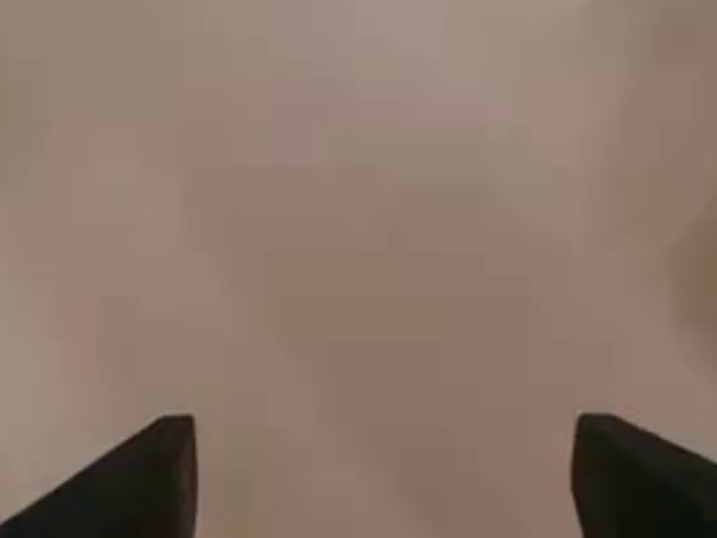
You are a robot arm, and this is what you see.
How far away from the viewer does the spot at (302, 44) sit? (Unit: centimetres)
24.6

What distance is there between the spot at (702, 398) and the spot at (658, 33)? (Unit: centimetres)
9.7

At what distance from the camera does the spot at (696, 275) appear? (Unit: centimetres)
24.0

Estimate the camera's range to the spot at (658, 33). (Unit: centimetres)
23.5

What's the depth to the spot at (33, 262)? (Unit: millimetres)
261

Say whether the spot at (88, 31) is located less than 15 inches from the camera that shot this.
Yep

